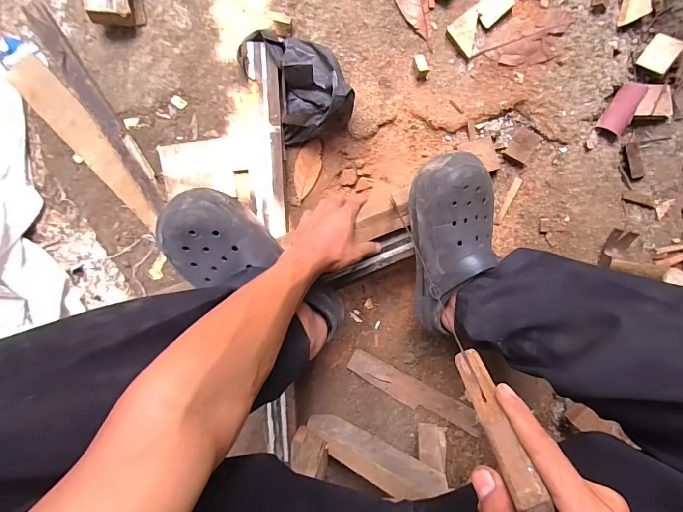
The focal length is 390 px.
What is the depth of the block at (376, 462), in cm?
61.2
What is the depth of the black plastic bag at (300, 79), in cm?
61.4
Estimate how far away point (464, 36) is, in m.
0.637
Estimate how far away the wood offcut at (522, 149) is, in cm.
66.4
